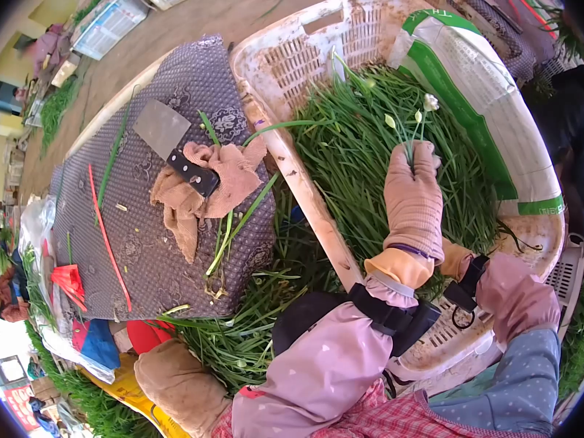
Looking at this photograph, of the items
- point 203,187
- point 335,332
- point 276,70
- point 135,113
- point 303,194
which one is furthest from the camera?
point 276,70

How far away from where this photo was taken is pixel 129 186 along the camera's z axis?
32.2 centimetres

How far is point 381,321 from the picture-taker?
18.0cm

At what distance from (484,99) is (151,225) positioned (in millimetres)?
668

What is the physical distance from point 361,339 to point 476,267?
256mm

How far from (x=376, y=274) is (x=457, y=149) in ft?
1.531

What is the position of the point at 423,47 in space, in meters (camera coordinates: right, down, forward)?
(0.314, -0.403, 0.345)

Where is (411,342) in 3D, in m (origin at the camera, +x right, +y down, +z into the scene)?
(0.131, 0.136, 0.194)

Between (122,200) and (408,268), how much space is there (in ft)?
1.463

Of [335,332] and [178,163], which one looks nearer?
[335,332]

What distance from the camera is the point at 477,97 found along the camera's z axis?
29.3cm

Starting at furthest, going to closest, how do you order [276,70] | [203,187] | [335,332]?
1. [276,70]
2. [203,187]
3. [335,332]

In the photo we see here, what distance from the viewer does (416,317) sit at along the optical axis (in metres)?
0.194

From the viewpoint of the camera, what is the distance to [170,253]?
306 millimetres

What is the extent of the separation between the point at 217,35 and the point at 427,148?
44.0cm

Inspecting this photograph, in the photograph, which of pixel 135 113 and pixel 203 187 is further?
pixel 135 113

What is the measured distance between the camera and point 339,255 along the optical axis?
278 mm

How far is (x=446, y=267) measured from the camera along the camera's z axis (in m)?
0.318

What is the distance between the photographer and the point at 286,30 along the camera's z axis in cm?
31.3

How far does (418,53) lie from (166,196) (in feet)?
2.042

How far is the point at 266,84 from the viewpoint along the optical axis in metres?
0.435

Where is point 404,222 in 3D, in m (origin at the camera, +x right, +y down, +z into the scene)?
(0.108, 0.003, 0.198)

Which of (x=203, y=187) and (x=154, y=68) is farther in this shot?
(x=154, y=68)
